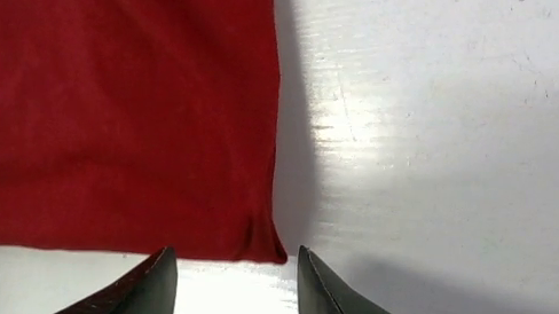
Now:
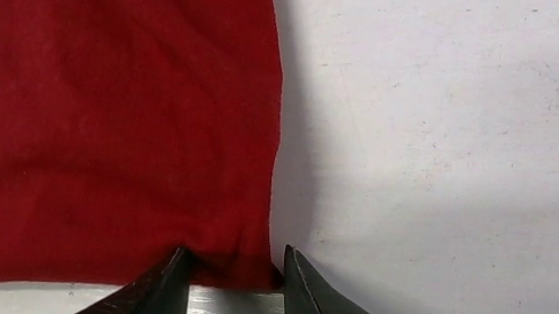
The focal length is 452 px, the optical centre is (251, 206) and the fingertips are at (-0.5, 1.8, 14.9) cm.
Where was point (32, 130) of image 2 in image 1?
[80, 128]
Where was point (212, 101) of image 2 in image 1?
[222, 102]
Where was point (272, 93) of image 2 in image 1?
[270, 97]
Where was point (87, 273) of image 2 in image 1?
[133, 246]
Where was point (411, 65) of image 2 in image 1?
[400, 58]
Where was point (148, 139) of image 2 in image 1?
[172, 136]
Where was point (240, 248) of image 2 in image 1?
[251, 234]
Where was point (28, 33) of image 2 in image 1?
[68, 39]
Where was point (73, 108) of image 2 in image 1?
[109, 110]
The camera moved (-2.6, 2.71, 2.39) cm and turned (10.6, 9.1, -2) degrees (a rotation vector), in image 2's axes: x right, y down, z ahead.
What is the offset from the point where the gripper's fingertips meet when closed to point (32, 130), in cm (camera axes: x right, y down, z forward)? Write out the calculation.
Same point in image 1: (80, 128)
Lens distortion: small
With the camera's turn undone = (80, 128) rotated by (-10.6, -9.1, 2) degrees = (-3, 202)
Shift in y = 202 - 130 = 72 px
Pixels from centre = 202 - 206 = -4 px
Depth = (focal length * move down - pixels from centre * move ahead) / shift = (452 * 2.71 - (-4) * 2.39) / 72 = (1224.92 - (-9.56)) / 72 = 1234.48 / 72 = 17.1 cm
Right of the camera = (x - centre x) * depth / focal length = (32 - 251) * 17.1 / 452 = -8.3 cm
Down from the camera = (y - centre y) * depth / focal length = (130 - 206) * 17.1 / 452 = -2.9 cm
From the fingertips = (right, down, depth) - fingertips = (-8.3, -2.9, 17.1) - (-0.5, 1.8, 14.9) = (-7.8, -4.7, 2.2) cm
Between the fingers? no
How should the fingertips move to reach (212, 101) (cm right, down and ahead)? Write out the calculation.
Same point in image 1: (222, 102)
Lens distortion: small
With the camera's turn undone = (222, 102) rotated by (-10.6, -9.1, 2) degrees = (152, 184)
Shift in y = 184 - 101 = 83 px
Pixels from centre = 184 - 206 = -22 px
Depth = (focal length * move down - pixels from centre * move ahead) / shift = (452 * 2.71 - (-22) * 2.39) / 83 = (1224.92 - (-52.58)) / 83 = 1277.5 / 83 = 15.4 cm
Right of the camera = (x - centre x) * depth / focal length = (212 - 251) * 15.4 / 452 = -1.3 cm
Down from the camera = (y - centre y) * depth / focal length = (101 - 206) * 15.4 / 452 = -3.6 cm
From the fingertips = (right, down, depth) - fingertips = (-1.3, -3.6, 15.4) - (-0.5, 1.8, 14.9) = (-0.8, -5.4, 0.5) cm
Between the fingers? no
